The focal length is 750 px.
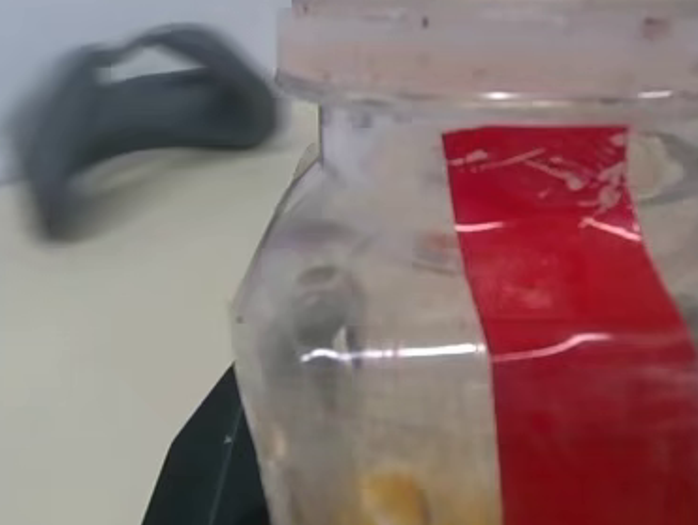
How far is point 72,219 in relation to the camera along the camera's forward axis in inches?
18.01

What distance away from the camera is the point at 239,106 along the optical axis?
0.488 metres

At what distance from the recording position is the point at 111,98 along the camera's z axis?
47.4 cm

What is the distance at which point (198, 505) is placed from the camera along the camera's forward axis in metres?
0.065

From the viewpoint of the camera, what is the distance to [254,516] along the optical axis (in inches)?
2.57

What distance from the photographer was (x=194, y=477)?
2.68 inches

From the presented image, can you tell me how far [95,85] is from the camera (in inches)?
17.17

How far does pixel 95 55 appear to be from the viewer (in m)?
0.433
